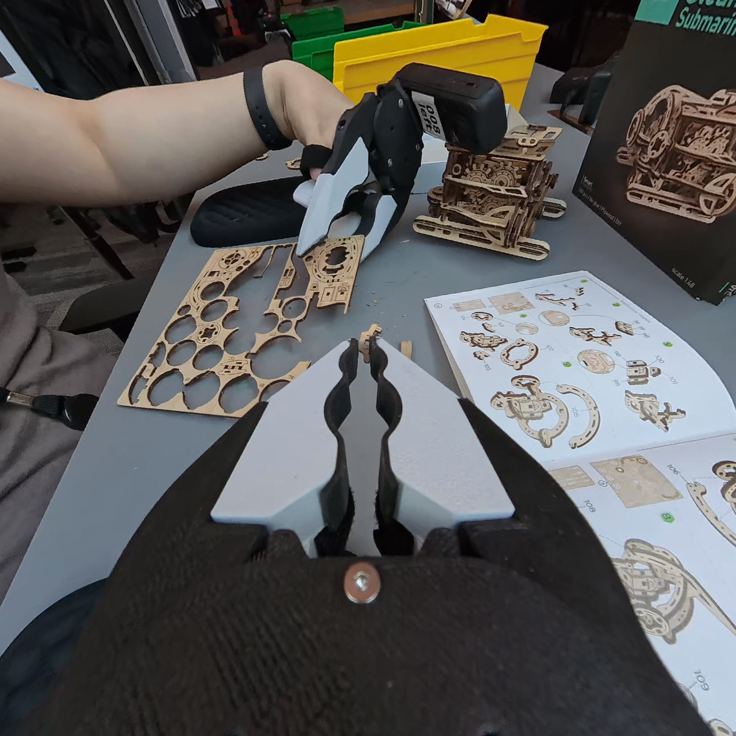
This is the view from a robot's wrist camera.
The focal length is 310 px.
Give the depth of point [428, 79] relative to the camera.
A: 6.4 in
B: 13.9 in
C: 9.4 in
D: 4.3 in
C
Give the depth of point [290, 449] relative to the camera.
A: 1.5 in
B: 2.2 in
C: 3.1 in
C
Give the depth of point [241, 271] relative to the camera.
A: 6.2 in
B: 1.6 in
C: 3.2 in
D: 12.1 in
D
